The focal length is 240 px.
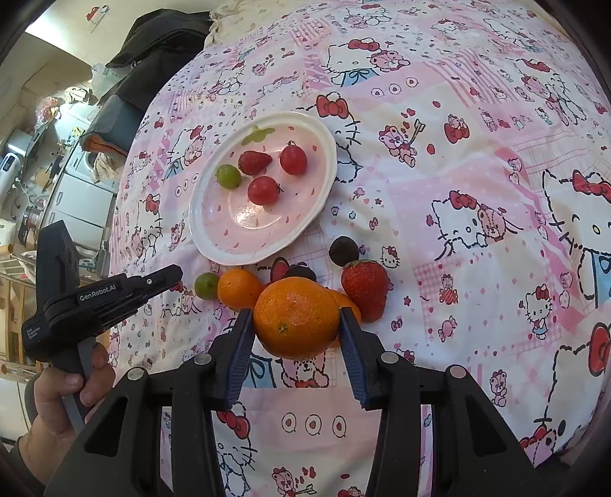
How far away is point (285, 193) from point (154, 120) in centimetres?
43.6

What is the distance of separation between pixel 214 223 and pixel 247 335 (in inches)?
8.51

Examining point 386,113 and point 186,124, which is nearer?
point 386,113

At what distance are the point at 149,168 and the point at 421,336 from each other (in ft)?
1.638

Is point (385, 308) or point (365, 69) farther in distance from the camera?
point (365, 69)

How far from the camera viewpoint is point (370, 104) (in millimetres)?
206

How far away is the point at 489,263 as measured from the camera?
0.125 meters

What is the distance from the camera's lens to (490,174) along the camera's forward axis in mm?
137

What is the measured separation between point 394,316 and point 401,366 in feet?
0.323

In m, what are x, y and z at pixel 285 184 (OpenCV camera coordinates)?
(-0.012, -0.078, 0.256)

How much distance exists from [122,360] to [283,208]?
1.078 ft

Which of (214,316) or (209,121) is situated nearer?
(214,316)

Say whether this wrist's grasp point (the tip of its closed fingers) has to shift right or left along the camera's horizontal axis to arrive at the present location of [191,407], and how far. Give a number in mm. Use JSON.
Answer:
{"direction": "left", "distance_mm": 30}

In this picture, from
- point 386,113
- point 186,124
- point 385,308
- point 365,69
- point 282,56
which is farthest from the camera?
point 186,124

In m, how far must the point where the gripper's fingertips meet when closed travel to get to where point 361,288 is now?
0.054

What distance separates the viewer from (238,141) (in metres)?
0.290

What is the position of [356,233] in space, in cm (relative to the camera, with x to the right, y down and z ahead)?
(5.0, -1.8, 19.2)

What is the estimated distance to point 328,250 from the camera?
20.4 cm

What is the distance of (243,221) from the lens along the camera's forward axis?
0.269 m

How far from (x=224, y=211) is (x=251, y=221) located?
48 millimetres

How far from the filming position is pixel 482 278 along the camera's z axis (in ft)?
0.412

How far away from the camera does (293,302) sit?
0.105m

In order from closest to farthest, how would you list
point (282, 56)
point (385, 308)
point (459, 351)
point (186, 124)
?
1. point (459, 351)
2. point (385, 308)
3. point (282, 56)
4. point (186, 124)

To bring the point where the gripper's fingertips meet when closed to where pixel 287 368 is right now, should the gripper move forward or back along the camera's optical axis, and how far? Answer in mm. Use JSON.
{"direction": "forward", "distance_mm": 49}

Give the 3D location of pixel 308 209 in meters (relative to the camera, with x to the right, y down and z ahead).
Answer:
(0.012, -0.043, 0.225)

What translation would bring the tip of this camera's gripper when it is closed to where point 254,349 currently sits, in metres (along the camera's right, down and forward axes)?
(-0.037, 0.046, 0.062)

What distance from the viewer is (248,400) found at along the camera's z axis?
0.582ft
